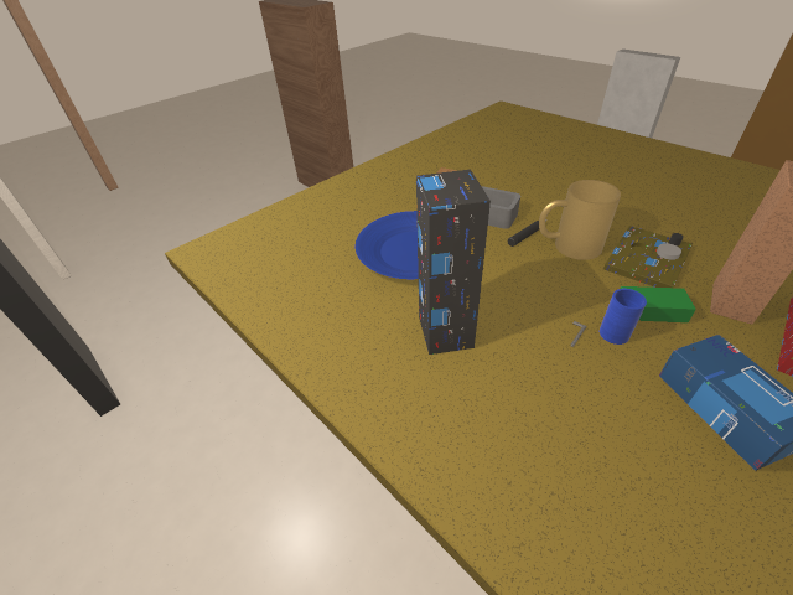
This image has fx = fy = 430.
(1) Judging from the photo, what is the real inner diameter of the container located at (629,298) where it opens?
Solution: 0.032m
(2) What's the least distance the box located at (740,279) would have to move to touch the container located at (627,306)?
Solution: 0.126m
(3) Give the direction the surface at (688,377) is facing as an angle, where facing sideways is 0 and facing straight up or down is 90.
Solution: 0°
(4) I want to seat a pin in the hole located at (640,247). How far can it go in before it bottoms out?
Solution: 0.007m
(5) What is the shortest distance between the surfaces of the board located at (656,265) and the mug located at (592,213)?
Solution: 0.016m
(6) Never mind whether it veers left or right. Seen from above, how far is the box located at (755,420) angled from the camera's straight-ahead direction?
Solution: 17°
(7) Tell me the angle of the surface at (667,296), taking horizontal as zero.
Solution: 0°
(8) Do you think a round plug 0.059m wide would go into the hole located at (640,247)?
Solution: no
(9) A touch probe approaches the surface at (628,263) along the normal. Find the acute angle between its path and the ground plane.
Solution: 89°
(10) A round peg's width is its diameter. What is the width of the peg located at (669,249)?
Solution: 0.032m
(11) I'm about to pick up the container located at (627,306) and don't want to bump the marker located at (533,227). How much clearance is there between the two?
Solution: 0.200m
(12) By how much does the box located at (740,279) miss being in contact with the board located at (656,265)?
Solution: 0.045m
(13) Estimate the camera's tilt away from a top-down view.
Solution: 48°
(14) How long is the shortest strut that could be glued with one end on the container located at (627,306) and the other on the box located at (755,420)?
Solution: 0.056m
